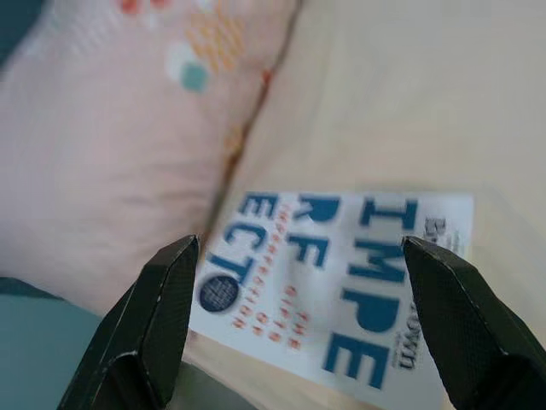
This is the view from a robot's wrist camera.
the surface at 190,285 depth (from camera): 10.2 cm
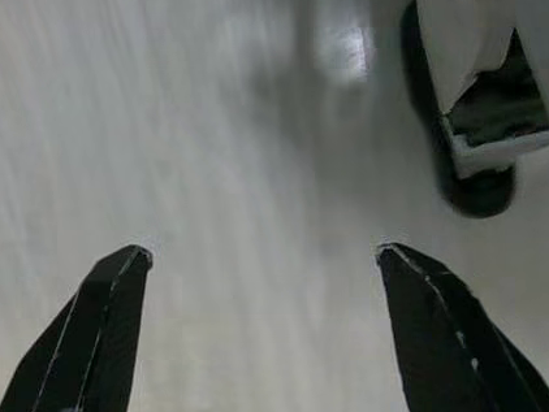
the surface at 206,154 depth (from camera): 50.4 cm
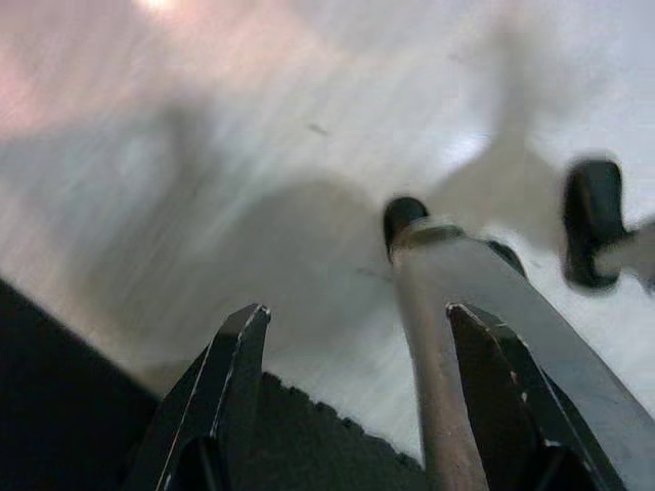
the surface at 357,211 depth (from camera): 59.5 cm
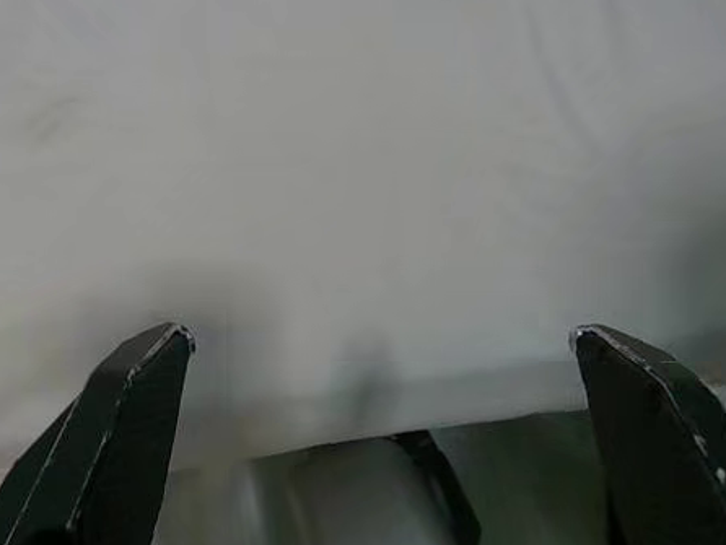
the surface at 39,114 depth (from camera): 27.3 cm
